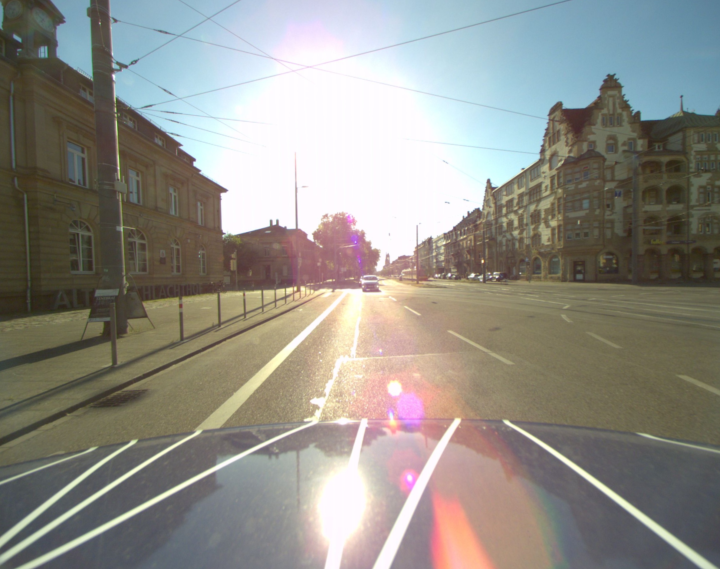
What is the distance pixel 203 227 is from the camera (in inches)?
955

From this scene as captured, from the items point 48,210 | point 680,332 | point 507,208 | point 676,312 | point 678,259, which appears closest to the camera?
point 680,332

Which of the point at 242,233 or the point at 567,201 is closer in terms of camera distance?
the point at 567,201

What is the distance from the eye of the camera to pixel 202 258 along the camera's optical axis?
23.6 meters

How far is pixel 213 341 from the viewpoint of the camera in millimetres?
7398

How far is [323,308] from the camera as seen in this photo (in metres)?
14.6

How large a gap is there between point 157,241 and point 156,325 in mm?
12192

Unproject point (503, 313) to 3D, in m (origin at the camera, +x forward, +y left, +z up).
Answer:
(11.20, -5.86, -1.18)

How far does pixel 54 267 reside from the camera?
502 inches

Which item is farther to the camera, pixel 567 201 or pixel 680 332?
pixel 567 201

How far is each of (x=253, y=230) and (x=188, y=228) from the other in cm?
3723

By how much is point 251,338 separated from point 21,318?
10.7m

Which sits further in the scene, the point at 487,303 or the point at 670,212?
the point at 670,212

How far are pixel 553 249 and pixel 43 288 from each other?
161 feet

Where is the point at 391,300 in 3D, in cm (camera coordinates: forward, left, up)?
(1774, -201, -103)

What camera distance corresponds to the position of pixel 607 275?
111 feet

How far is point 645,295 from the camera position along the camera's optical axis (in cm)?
1702

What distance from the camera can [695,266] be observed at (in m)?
34.0

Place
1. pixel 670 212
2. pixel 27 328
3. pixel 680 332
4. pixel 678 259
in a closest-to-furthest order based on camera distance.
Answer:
1. pixel 680 332
2. pixel 27 328
3. pixel 670 212
4. pixel 678 259

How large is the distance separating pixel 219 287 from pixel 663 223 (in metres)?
49.0

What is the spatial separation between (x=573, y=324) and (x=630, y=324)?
1.73 metres

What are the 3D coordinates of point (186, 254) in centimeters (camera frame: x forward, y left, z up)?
(2168, 1350, 236)

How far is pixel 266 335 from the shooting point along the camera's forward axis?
826 cm
